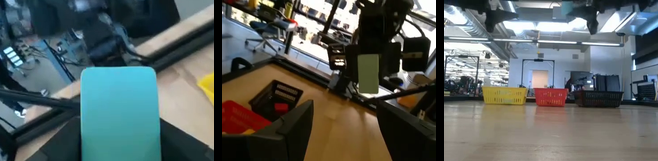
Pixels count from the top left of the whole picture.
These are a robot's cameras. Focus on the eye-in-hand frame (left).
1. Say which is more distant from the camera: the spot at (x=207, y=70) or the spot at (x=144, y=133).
the spot at (x=207, y=70)
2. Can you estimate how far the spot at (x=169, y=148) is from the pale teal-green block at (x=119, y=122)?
21 mm
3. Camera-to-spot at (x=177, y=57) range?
595 mm
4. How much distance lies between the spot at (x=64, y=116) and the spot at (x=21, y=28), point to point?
380 mm
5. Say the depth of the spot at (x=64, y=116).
620 mm
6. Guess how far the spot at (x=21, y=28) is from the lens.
274 mm
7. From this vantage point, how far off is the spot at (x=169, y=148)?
81 mm
